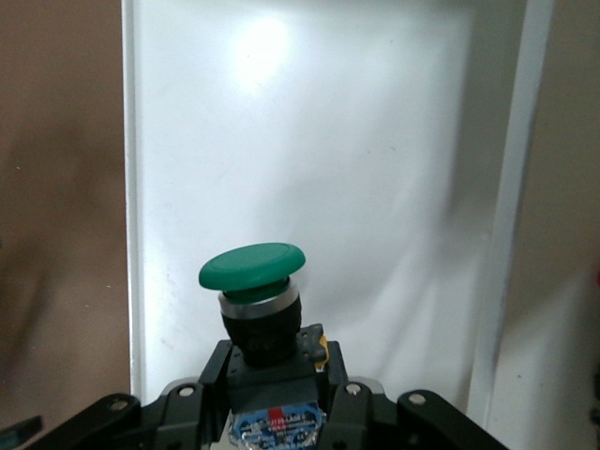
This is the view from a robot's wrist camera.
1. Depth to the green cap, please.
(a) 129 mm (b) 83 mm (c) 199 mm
a
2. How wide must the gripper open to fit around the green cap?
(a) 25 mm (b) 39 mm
b
